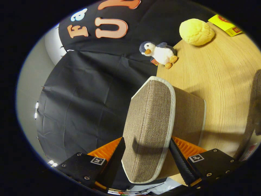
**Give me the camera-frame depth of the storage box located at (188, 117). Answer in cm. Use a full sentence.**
The depth of the storage box located at (188, 117) is 14.8 centimetres.

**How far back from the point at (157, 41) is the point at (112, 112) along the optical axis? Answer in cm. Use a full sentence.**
The distance from the camera to the point at (112, 112) exceeds that to the point at (157, 41) by 31.4 centimetres.

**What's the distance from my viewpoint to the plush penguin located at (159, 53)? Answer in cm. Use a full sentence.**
The plush penguin located at (159, 53) is at a depth of 38.9 centimetres.

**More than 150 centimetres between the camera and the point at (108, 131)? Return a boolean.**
false

